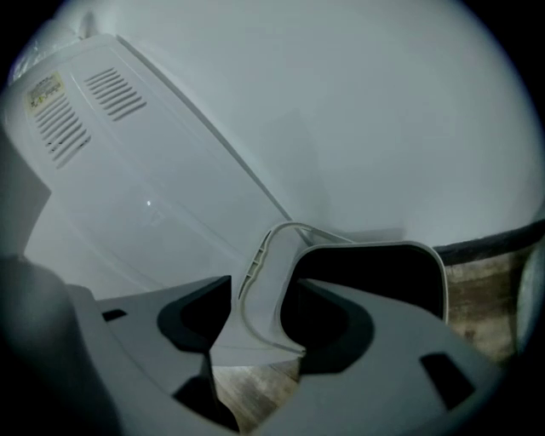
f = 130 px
Prompt: Of point x=285, y=242 and point x=238, y=121, which is a longer way from the camera?
Response: Point x=285, y=242

Prompt: Of point x=173, y=135 and point x=298, y=258, which is a longer way from the camera?
Response: Point x=298, y=258

Prompt: Of point x=157, y=171 and point x=364, y=192, which is a longer way from the camera?
Response: Point x=364, y=192

Prompt: Tell me the distance between the camera and point x=324, y=188. I need it in millimeters. A rough figure will do.
Response: Approximately 171 mm

Prompt: For the log: distance between point x=364, y=192 and point x=173, y=135, in millimeters? A rough figure will do.
Response: Approximately 263 mm

